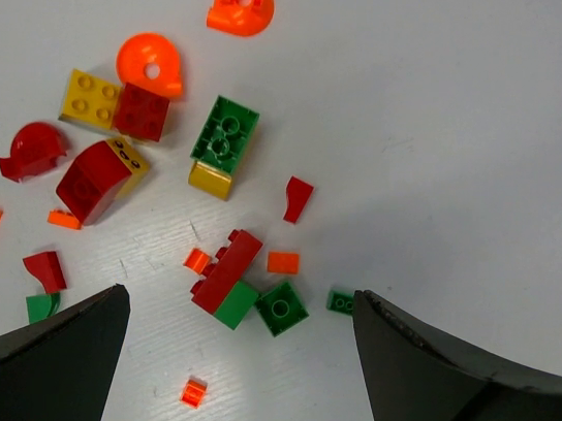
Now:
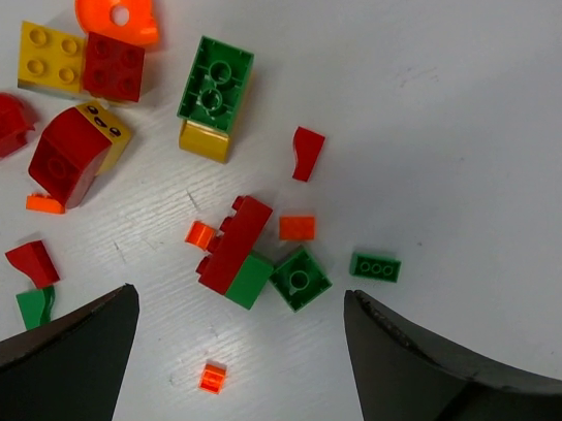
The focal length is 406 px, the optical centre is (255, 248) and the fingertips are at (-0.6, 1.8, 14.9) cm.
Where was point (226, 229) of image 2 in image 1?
[220, 257]
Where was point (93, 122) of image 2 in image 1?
[118, 154]
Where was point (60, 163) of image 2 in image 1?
[85, 186]
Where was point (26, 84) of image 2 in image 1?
[67, 117]
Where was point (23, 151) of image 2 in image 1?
[52, 172]
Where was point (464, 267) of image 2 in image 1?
[428, 312]
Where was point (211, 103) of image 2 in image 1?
[219, 149]
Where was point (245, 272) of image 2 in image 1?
[233, 296]
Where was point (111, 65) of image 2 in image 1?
[140, 110]
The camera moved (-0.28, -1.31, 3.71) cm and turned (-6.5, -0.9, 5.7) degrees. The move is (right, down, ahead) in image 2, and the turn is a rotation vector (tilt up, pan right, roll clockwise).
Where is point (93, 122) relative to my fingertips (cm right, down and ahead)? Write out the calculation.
In image 1: (118, 154)
Lens distortion: small
With the camera's turn undone = (118, 154) rotated by (6.5, 0.9, -5.7) degrees = (110, 119)
Shift in x = 110 − 93 = 17 px
Pixels from centre = 110 − 255 = -145 px
Depth = (focal length × move right − pixels from centre × move ahead) ÷ shift = (406 × (-0.28) − (-145) × 3.71) ÷ 17 = (-113.68 − (-537.95)) ÷ 17 = 424.27 ÷ 17 = 25.0 cm
Right of the camera ≈ -10.1 cm
Down from the camera ≈ -7.8 cm
Offset = (right, down, depth) − fingertips = (-10.1, -7.8, 25.0) − (-0.6, 1.8, 14.9) = (-9.5, -9.6, 10.1) cm
Would the fingertips close on that exact spot? no
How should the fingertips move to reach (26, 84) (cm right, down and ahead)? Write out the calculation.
In image 1: (67, 117)
Lens distortion: small
With the camera's turn undone = (67, 117) rotated by (6.5, 0.9, -5.7) degrees = (52, 85)
Shift in x = 52 − 26 = 26 px
Pixels from centre = 52 − 255 = -203 px
Depth = (focal length × move right − pixels from centre × move ahead) ÷ shift = (406 × (-0.28) − (-203) × 3.71) ÷ 26 = (-113.68 − (-753.13)) ÷ 26 = 639.45 ÷ 26 = 24.6 cm
Right of the camera ≈ -14.1 cm
Down from the camera ≈ -10.1 cm
Offset = (right, down, depth) − fingertips = (-14.1, -10.1, 24.6) − (-0.6, 1.8, 14.9) = (-13.5, -11.9, 9.7) cm
Would the fingertips close on that exact spot? no
